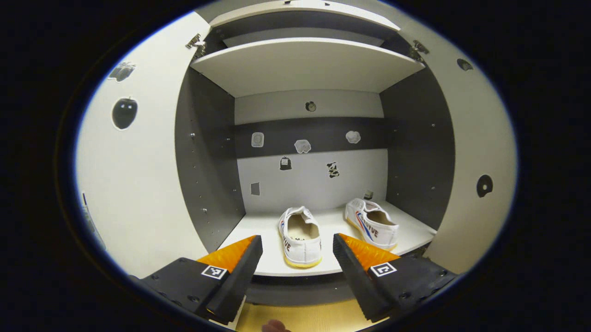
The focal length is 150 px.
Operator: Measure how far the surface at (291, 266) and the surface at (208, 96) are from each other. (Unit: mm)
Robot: 424 mm
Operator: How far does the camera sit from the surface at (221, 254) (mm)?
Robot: 91 mm
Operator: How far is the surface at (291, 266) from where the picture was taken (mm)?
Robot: 203 mm
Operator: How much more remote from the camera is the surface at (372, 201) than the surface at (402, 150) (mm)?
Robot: 119 mm
